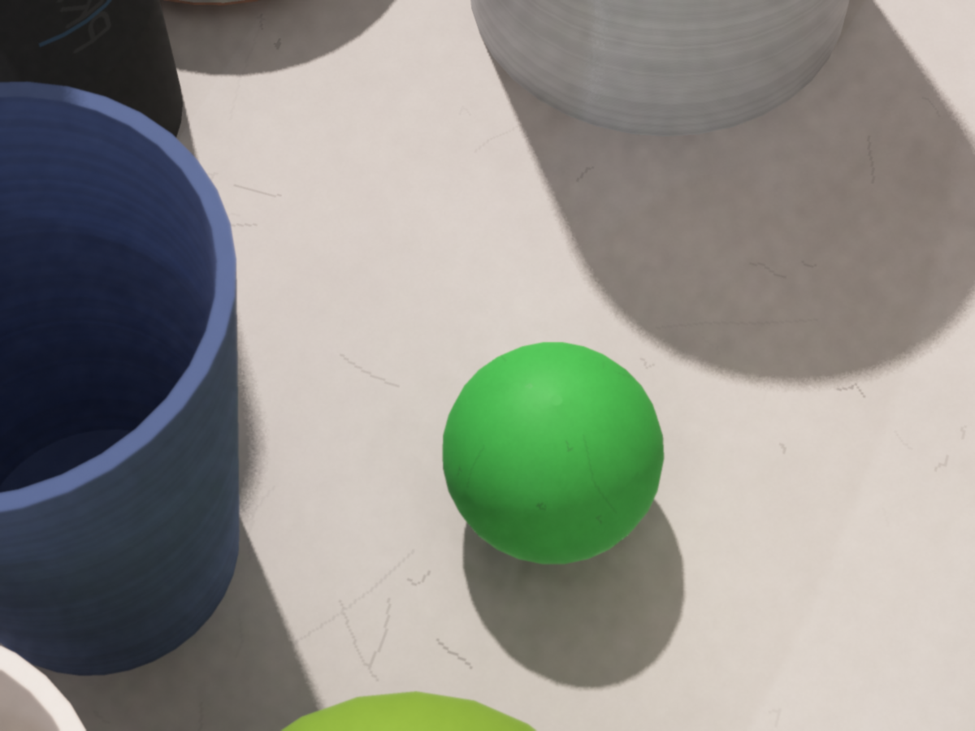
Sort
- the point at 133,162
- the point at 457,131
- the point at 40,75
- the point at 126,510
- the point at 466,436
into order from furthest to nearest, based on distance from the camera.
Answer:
the point at 457,131 > the point at 40,75 > the point at 466,436 > the point at 133,162 > the point at 126,510

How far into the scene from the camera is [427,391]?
37.4cm

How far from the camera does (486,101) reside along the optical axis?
41.2 centimetres

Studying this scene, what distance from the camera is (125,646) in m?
0.329

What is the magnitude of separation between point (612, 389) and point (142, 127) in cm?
10.0

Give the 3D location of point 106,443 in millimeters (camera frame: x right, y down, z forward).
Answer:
(-78, 16, 364)

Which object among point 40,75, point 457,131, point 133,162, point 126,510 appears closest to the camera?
point 126,510

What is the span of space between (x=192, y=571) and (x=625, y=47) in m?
0.148

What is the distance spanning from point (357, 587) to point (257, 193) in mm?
98

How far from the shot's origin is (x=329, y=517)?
36.0 centimetres

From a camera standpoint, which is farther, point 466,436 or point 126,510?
point 466,436

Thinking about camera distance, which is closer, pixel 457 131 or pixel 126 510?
pixel 126 510

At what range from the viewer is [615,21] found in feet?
1.231

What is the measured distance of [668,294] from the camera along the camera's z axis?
0.386m

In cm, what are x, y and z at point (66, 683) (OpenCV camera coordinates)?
(-8.1, 6.1, 34.3)

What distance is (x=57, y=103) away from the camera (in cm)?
28.8

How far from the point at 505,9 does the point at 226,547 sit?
0.462 ft

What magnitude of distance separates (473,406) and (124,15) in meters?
0.110

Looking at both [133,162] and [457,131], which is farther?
[457,131]

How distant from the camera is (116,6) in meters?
0.356

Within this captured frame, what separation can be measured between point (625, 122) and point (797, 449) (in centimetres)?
8.8

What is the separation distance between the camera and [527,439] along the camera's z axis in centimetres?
32.3

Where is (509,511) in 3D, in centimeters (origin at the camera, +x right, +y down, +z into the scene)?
(0.4, 2.7, 32.6)
